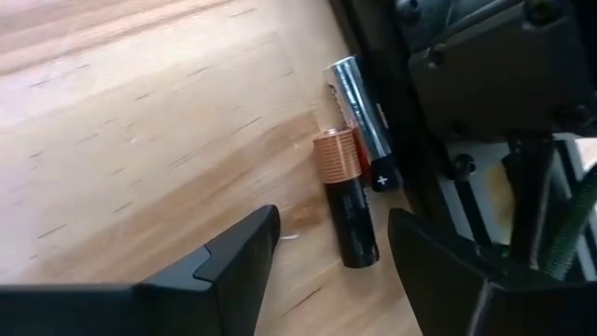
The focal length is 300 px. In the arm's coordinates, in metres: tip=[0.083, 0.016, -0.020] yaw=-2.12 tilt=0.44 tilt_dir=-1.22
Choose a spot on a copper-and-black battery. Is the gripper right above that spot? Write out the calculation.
Copper-and-black battery: at (345, 201)
Spot straight below the gripper: (334, 219)
Gap right in the picture ≈ 0.001 m
Gap up in the picture ≈ 0.009 m
Picture right, in the arm's axes = (cos(yaw), sin(yaw)) = (cos(-2.12), sin(-2.12)) = (-0.522, -0.853)
Picture up, in the arm's axes = (-sin(yaw), cos(yaw)) = (0.853, -0.522)
Move = gap right · picture right + gap up · picture up = 0.001 · (-0.522, -0.853) + 0.009 · (0.853, -0.522) = (0.007, -0.006) m
New position = tip + move = (0.083, 0.016) + (0.007, -0.006) = (0.090, 0.010) m
Length of the move = √(0.007² + (-0.006)²) = 0.009 m
Lined up (within 0.02 m)? 0.009 < 0.02, so yes
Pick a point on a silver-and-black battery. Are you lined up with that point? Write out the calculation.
Silver-and-black battery: at (362, 121)
Spot straight below the gripper: (334, 219)
Gap right in the picture ≈ 0.006 m
Gap up in the picture ≈ 0.034 m
Picture right, in the arm's axes = (cos(yaw), sin(yaw)) = (cos(-2.12), sin(-2.12)) = (-0.522, -0.853)
Picture up, in the arm's axes = (-sin(yaw), cos(yaw)) = (0.853, -0.522)
Move = gap right · picture right + gap up · picture up = 0.006 · (-0.522, -0.853) + 0.034 · (0.853, -0.522) = (0.026, -0.023) m
New position = tip + move = (0.083, 0.016) + (0.026, -0.023) = (0.109, -0.007) m
Length of the move = √(0.026² + (-0.023)²) = 0.035 m
Lined up (within 0.02 m)? 0.035 ≥ 0.02, so no
